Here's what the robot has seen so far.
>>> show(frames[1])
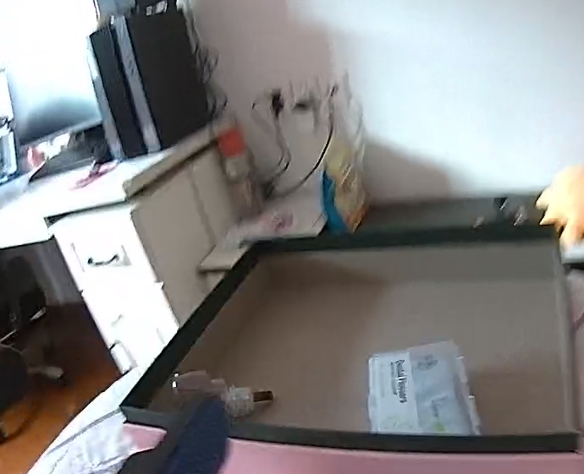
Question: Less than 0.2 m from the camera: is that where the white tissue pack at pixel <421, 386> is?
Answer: No

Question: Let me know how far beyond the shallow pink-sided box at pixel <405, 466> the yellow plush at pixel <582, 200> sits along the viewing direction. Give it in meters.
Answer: The gap is 0.776 m.

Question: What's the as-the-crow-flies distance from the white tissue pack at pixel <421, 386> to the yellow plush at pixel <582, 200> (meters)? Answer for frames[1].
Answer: I get 0.929 m.

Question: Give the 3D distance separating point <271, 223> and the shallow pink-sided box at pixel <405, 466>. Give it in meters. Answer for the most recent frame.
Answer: It's about 1.206 m.

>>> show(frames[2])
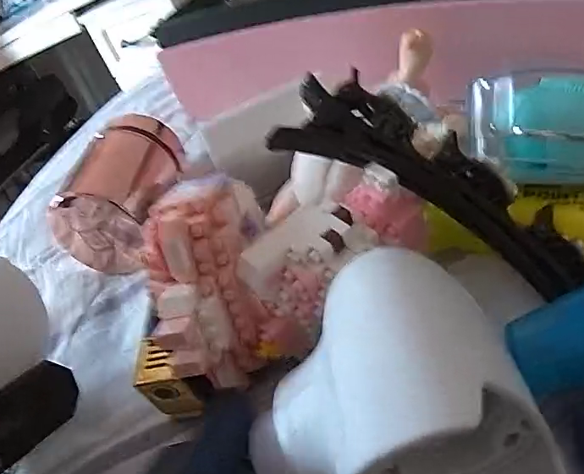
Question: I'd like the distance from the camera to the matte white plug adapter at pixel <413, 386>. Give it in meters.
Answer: About 0.073 m from the camera.

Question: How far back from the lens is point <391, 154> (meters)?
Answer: It's roughly 0.127 m from the lens.

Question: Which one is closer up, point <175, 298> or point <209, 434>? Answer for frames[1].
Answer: Point <209, 434> is the nearer one.

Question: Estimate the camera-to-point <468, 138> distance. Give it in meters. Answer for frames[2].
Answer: 0.142 m from the camera.

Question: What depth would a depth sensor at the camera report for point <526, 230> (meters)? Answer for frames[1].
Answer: 0.402 m from the camera.

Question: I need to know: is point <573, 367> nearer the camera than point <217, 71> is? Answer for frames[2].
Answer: Yes

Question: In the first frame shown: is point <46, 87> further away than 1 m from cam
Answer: Yes

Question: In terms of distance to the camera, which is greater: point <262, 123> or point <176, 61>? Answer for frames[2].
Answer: Looks like point <176, 61>.

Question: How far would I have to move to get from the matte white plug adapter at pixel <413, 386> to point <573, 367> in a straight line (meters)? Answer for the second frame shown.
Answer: Estimated: 0.052 m.

